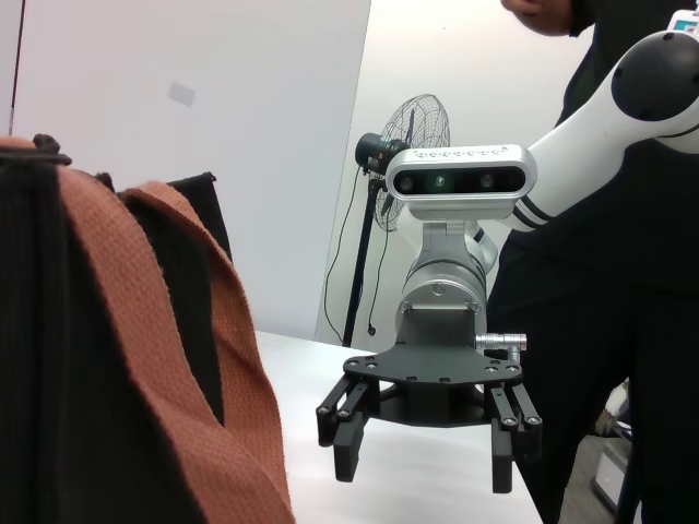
Which is closest to the camera between the spot at x=247, y=110 and the stand seen at x=414, y=131? Reply in plain English.
Answer:
I'd say the spot at x=247, y=110.
Give me the depth of the spot at x=537, y=73. No need to be exact. Reply in plain English.
Answer:
253 cm.
The spot at x=321, y=263 is it farther from camera than the spot at x=368, y=340?
Answer:
no
How far from the camera would you say the spot at x=370, y=127 is? No need to be exact. Reply in plain English.
Answer:
About 249 cm from the camera.
Does the spot at x=469, y=37 or the spot at x=246, y=23 sit farther from the camera? Reply in plain English.
Answer:
The spot at x=469, y=37 lies farther out.
How far is the stand seen at x=414, y=131 away from the spot at x=246, y=23? No need to be exact. Reply in plain English.
Answer:
Close to 178 cm.
